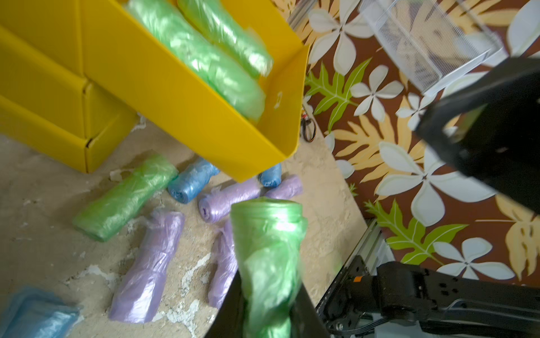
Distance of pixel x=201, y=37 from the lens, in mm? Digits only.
152
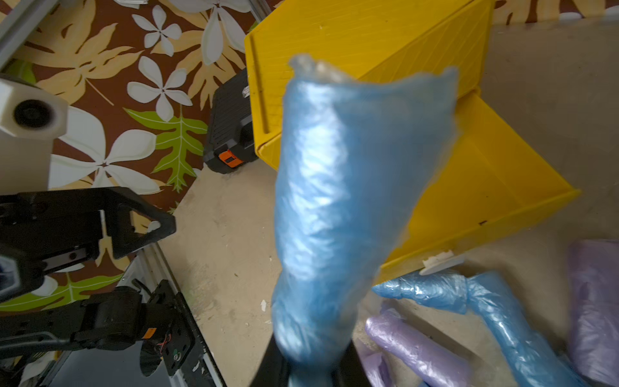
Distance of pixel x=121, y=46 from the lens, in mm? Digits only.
502
